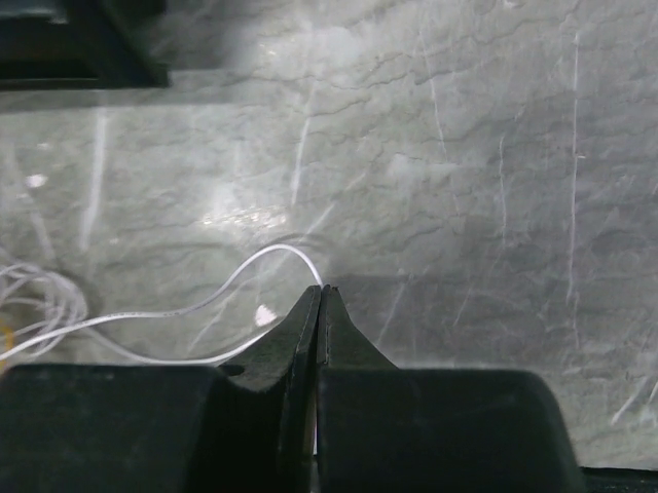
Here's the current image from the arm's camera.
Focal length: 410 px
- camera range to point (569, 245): 140 mm.
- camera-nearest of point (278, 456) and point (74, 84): Point (278, 456).
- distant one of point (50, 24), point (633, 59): Point (633, 59).
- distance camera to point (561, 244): 140 mm.
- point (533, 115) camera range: 128 mm.
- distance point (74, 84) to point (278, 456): 114 mm.
